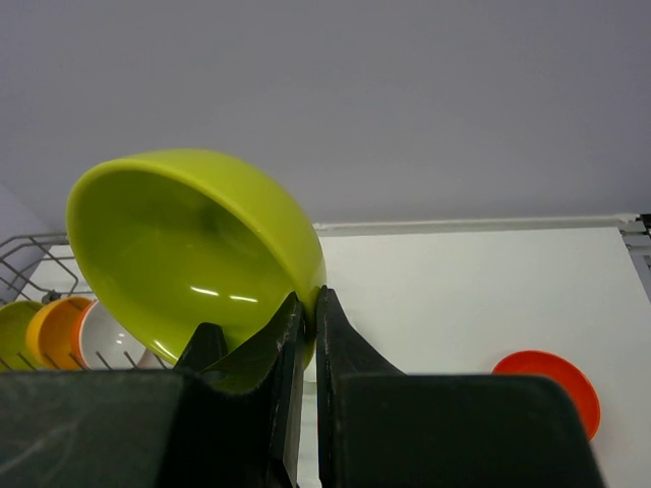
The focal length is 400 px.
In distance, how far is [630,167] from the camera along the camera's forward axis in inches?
22.10

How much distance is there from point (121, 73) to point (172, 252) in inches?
19.18

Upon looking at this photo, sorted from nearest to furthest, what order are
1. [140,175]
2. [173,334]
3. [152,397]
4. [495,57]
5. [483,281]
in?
1. [152,397]
2. [140,175]
3. [173,334]
4. [495,57]
5. [483,281]

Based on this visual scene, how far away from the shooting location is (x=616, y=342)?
515 millimetres

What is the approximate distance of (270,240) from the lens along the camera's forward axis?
0.417 feet

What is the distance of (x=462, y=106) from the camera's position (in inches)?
20.81

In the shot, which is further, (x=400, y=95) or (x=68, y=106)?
(x=68, y=106)

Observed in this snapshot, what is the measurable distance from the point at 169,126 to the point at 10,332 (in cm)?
38.7

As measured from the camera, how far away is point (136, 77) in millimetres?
560

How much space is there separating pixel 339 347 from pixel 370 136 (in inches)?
21.02

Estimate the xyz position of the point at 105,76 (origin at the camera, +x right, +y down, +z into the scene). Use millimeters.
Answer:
(-317, -243, 566)

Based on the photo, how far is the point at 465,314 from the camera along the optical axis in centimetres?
58.1

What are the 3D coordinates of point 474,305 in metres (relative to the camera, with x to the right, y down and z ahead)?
(0.215, 0.086, 0.587)

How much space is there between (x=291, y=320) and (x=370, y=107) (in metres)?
0.492

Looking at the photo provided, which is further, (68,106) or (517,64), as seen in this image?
(68,106)

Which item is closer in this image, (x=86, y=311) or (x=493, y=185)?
(x=86, y=311)

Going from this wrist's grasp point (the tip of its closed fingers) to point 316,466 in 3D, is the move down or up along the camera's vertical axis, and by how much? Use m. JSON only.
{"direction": "down", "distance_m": 0.017}

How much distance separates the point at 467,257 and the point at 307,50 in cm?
38.8

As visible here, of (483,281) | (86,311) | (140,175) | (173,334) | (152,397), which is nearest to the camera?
(152,397)

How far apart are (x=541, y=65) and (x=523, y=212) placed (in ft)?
0.855

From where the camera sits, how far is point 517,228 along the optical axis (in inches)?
26.02

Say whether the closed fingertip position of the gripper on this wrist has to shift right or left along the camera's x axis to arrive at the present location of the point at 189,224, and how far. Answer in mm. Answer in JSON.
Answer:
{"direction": "left", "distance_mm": 61}

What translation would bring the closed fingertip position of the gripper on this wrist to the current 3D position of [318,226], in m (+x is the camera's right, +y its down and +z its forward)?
(-0.011, -0.058, 0.603)

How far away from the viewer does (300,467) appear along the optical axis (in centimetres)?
10.1

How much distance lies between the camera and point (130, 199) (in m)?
0.165

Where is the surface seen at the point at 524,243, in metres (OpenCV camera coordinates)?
(0.314, -0.006, 0.638)

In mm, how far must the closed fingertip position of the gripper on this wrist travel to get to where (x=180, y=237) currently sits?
84
